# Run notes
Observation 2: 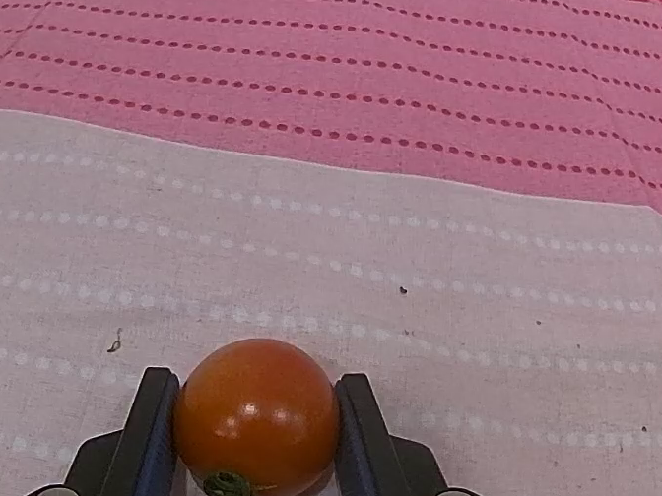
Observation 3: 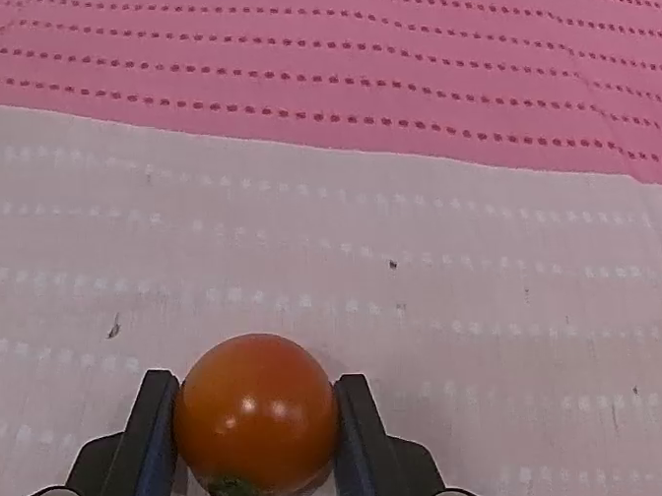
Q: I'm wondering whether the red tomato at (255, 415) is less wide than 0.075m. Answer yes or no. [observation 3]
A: yes
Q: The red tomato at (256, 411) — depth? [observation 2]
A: Close to 0.101m.
